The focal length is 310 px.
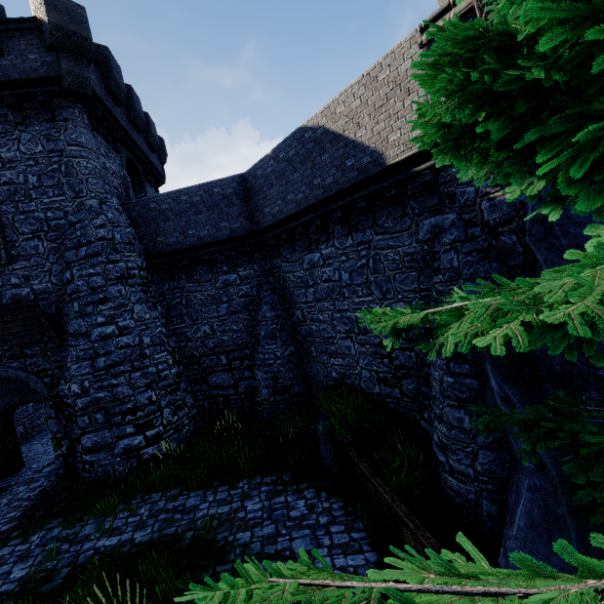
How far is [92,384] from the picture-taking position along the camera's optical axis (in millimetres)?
11263

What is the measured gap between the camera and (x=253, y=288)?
1419cm

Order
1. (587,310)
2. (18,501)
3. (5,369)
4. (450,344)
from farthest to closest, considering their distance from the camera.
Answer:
(5,369)
(18,501)
(450,344)
(587,310)

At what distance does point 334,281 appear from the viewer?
36.3 feet

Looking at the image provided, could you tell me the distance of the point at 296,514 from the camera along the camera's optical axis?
7493mm

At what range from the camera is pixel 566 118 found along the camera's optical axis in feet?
4.88

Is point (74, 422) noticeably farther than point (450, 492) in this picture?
Yes

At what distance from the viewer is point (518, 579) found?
1214mm

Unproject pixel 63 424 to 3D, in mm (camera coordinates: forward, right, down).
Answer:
(12095, -9206, 4743)

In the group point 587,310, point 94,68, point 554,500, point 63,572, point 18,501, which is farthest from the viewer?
point 94,68

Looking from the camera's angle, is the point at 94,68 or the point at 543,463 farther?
the point at 94,68

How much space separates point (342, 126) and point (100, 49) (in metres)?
12.3

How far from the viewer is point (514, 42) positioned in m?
1.44

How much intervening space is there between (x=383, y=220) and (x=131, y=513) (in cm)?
1097

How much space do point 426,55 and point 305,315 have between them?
11240 millimetres

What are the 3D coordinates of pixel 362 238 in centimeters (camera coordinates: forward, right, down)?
(974, 189, -199)

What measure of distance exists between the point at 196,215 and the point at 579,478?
14.1m

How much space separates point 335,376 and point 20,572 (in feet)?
32.2

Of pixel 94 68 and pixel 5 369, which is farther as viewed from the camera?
pixel 94 68

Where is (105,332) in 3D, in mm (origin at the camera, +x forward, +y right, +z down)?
(11302, -7103, 1087)

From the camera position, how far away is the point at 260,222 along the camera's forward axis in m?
13.1

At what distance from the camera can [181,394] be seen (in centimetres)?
1284

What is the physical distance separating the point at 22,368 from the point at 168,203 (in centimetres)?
853
